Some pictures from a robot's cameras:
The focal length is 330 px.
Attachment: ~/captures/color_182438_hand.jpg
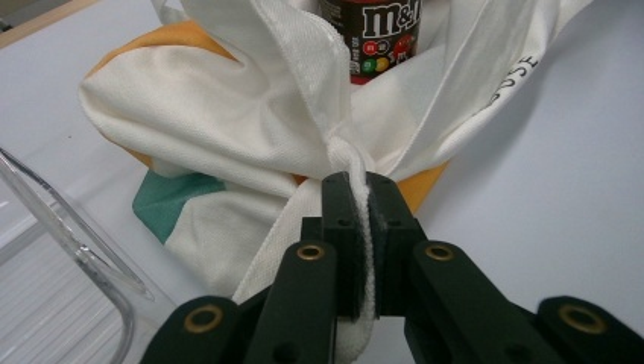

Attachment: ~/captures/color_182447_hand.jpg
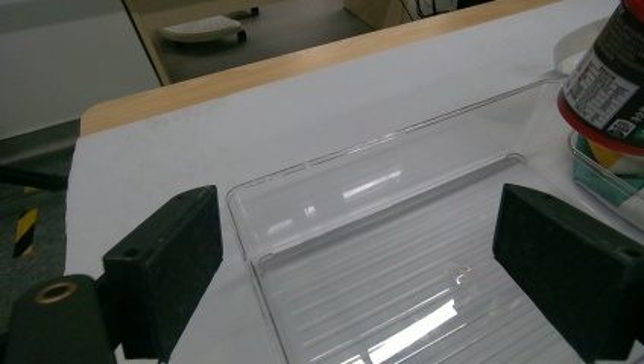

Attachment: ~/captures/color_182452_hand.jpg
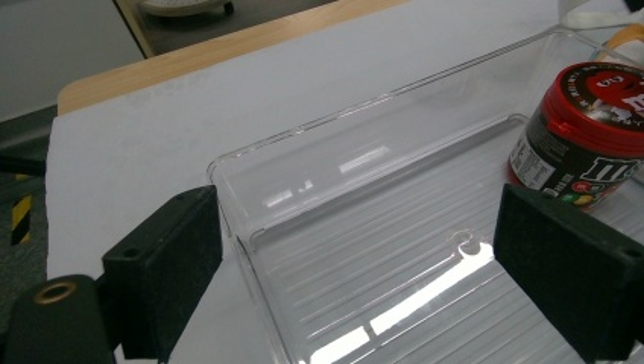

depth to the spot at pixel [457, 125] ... 10.7 inches
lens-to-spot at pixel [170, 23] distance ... 67.0 inches
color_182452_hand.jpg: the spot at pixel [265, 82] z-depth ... 13.4 inches
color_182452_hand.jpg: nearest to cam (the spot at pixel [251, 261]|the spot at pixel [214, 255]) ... The spot at pixel [214, 255]
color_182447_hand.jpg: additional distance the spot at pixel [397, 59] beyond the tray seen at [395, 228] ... 6.8 inches
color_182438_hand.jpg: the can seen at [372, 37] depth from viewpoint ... 7.7 inches
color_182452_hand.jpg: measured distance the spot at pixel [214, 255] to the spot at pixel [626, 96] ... 8.7 inches
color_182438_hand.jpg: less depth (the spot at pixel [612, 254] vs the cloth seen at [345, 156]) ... The cloth seen at [345, 156]
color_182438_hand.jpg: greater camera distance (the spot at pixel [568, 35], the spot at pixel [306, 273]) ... The spot at pixel [568, 35]
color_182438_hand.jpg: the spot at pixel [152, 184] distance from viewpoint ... 6.8 inches
